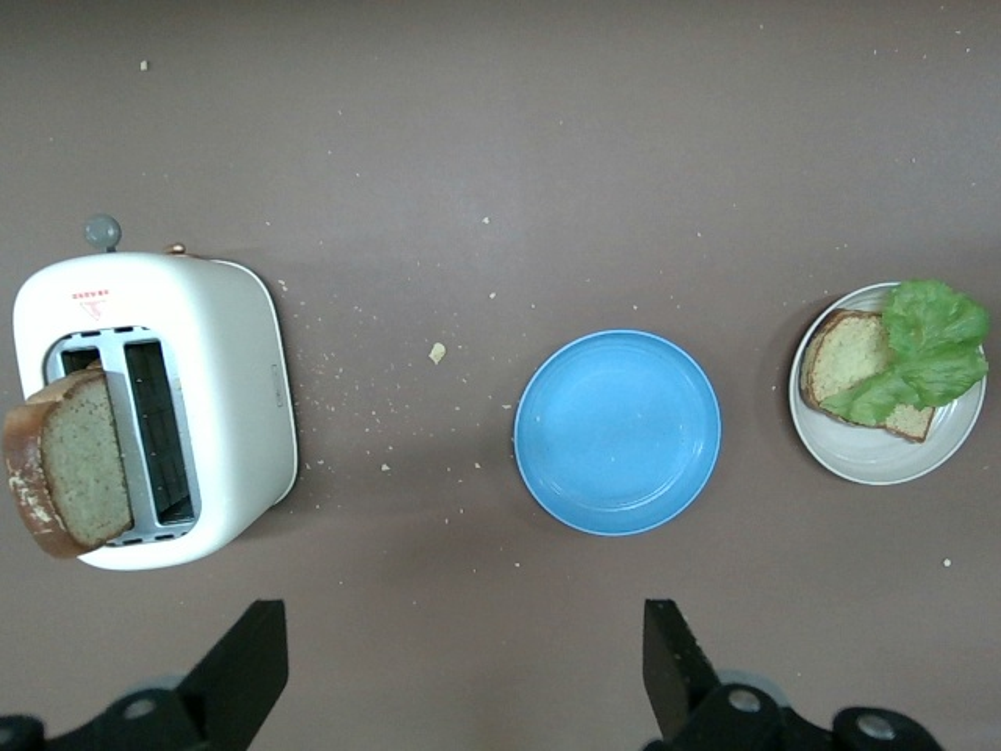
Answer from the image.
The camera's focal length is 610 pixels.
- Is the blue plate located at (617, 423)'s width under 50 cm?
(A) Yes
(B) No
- A
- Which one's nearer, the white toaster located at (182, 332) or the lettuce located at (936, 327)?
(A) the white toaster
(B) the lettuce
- A
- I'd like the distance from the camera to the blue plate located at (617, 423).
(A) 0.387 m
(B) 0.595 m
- B
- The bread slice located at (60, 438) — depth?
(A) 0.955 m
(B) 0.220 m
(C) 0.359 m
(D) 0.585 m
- C
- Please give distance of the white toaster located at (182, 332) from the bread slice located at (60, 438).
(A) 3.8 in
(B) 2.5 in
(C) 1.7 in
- A
